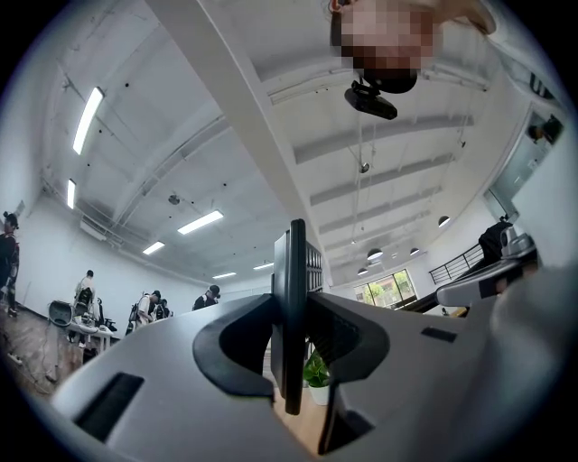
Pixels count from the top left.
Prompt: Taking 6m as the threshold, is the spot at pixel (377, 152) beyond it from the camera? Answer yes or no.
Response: no

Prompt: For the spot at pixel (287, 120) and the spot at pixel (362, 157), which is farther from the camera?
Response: Probably the spot at pixel (362, 157).

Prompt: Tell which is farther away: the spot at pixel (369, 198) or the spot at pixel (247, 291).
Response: The spot at pixel (247, 291), I'd say.

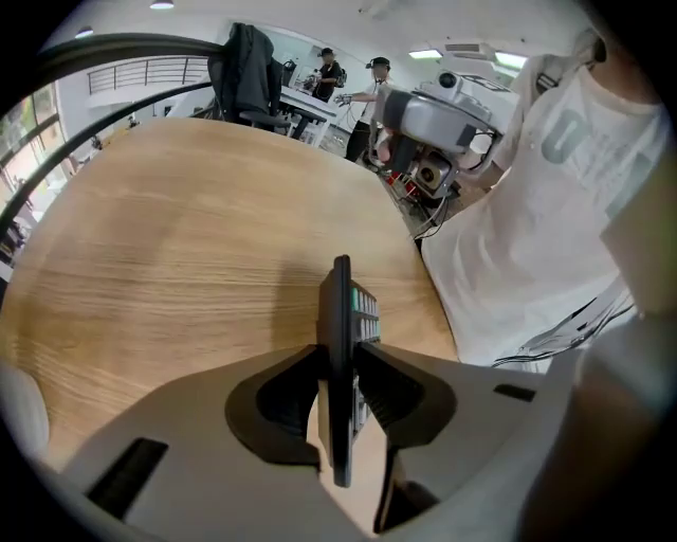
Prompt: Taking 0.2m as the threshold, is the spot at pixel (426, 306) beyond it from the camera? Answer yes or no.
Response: yes

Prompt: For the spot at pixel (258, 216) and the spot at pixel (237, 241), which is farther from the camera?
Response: Probably the spot at pixel (258, 216).

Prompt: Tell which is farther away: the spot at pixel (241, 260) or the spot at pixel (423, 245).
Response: The spot at pixel (423, 245), I'd say.

